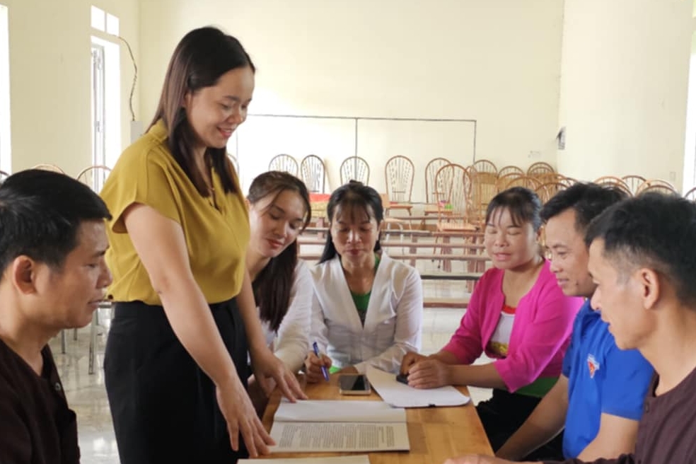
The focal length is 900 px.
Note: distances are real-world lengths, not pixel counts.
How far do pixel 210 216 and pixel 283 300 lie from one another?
72cm

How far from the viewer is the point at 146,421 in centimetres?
163

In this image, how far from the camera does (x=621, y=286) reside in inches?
44.8

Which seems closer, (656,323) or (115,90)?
(656,323)

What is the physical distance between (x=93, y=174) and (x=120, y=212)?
6.25 m

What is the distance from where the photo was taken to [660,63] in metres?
6.59

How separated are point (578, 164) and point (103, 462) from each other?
6497mm

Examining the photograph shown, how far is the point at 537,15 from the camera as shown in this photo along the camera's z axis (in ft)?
30.7

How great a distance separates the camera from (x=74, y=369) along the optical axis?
167 inches

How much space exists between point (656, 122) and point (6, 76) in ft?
14.9

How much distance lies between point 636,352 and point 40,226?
0.95 m

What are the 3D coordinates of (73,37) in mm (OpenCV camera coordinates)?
(-2152, -1528, 7167)

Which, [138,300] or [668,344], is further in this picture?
[138,300]

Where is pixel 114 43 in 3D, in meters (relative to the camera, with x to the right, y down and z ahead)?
(-2.18, -1.76, 8.53)

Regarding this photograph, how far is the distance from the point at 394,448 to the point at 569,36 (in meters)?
8.25

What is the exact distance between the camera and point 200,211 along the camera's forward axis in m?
1.63

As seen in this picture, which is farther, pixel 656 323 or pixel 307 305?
pixel 307 305

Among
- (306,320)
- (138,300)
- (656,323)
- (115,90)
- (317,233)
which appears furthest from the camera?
(115,90)

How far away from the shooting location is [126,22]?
8819 mm

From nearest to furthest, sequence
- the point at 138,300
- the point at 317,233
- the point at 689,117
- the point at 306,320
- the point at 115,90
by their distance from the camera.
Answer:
the point at 138,300
the point at 306,320
the point at 689,117
the point at 317,233
the point at 115,90

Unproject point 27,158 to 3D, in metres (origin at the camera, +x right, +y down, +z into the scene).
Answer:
(-2.20, -0.50, 6.23)

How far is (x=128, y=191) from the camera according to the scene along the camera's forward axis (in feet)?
5.10

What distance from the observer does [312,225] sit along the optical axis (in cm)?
735
